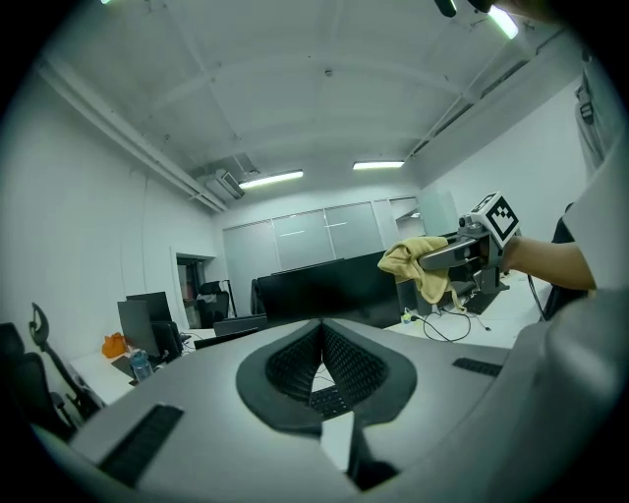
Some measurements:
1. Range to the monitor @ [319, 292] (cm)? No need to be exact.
I'd say 63 centimeters.
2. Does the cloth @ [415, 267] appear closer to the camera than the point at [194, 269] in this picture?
Yes
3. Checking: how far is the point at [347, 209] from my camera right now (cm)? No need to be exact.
332 centimeters.
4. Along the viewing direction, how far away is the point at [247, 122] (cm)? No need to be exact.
I'd say 187 centimeters.
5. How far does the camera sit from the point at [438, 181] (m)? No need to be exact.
Estimated at 2.82 meters.
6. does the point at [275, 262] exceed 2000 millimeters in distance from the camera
Yes
